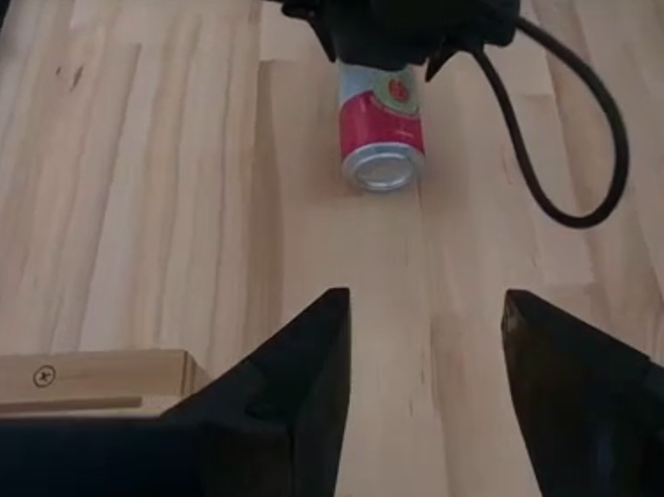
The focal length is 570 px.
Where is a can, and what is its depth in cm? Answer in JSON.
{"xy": [378, 97], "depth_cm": 44.5}
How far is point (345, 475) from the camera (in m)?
0.372
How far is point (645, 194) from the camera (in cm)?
49.0
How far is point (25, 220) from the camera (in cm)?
44.4
